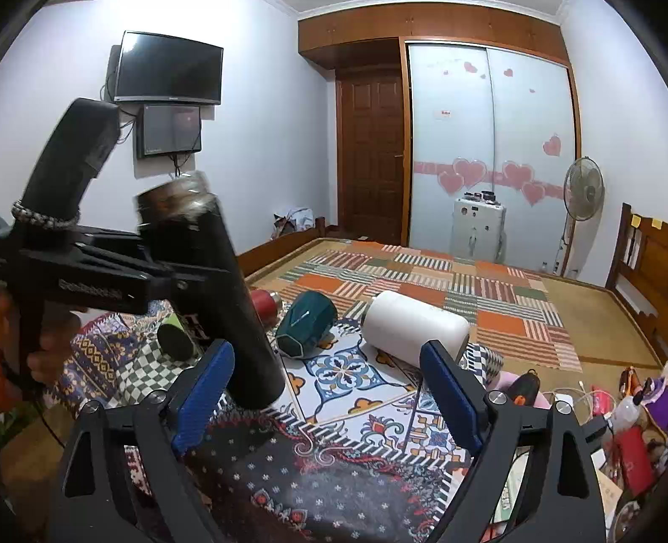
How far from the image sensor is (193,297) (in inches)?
5.59

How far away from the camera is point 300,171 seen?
240.2 centimetres

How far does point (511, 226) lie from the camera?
1.75 metres

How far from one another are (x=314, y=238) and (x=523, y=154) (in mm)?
1784

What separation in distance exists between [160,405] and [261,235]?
2.08m

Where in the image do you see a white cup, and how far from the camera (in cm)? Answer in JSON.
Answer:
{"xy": [413, 326], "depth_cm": 30.5}

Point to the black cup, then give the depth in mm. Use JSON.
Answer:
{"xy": [219, 291], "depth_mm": 151}

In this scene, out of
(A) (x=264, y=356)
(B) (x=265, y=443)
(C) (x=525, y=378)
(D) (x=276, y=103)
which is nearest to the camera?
(A) (x=264, y=356)

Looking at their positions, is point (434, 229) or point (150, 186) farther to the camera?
point (434, 229)

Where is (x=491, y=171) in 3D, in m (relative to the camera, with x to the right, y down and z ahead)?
(1.260, -0.798, 1.692)

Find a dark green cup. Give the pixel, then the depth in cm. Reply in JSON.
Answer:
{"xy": [307, 318], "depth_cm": 35.2}

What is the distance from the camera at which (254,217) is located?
1.93 metres

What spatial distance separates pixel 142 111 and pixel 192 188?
52.78 inches

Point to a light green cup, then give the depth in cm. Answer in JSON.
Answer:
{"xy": [175, 337], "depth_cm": 31.3}

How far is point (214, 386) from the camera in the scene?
0.09m

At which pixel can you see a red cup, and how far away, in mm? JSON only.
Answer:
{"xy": [265, 302], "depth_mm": 411}

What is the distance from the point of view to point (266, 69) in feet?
5.33

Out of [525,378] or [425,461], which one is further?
[525,378]

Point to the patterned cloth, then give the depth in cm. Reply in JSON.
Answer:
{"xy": [346, 460], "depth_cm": 20.3}

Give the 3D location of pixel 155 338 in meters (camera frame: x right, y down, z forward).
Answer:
(-0.284, 0.105, 0.337)

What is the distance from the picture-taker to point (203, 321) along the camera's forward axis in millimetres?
151

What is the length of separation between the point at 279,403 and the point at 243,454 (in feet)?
0.27

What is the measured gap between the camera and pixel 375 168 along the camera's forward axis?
2.70 m
